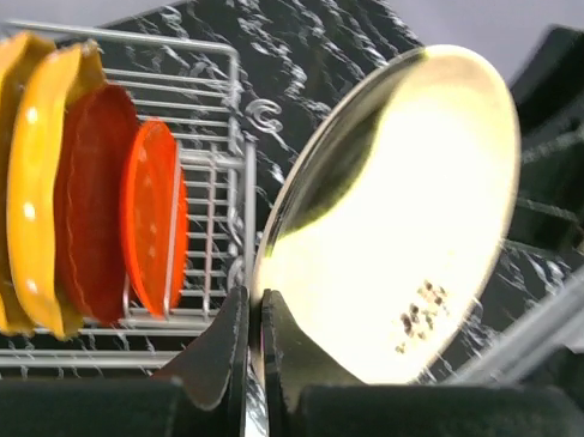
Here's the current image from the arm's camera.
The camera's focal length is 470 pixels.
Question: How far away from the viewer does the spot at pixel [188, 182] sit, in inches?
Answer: 24.8

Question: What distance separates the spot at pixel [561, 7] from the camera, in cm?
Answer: 67.2

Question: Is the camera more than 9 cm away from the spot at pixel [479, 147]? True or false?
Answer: true

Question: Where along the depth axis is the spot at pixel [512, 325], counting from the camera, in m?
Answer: 0.661

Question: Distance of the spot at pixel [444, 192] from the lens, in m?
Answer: 0.216

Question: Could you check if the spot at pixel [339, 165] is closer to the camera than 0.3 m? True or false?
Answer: true

